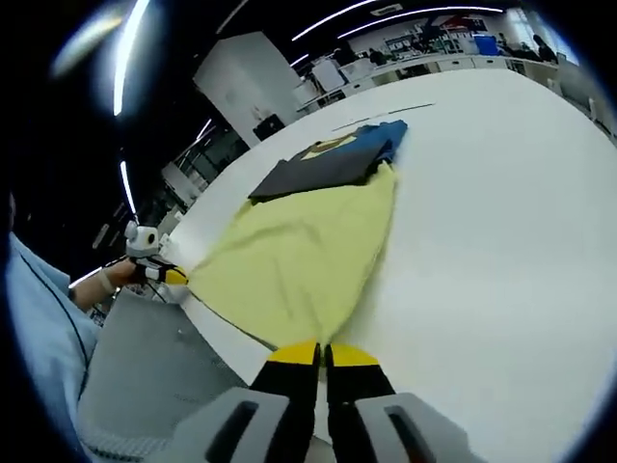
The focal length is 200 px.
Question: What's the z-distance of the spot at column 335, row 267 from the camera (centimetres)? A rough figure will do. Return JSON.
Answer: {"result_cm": 17}

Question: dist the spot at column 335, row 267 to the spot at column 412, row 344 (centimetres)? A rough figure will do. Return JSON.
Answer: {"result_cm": 9}

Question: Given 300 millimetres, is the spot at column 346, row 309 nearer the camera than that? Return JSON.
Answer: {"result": true}

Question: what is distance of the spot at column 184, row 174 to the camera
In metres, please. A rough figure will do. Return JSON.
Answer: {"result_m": 4.55}

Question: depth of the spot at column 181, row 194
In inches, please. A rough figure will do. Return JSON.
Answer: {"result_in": 181}

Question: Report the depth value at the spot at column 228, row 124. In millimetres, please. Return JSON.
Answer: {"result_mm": 2817}

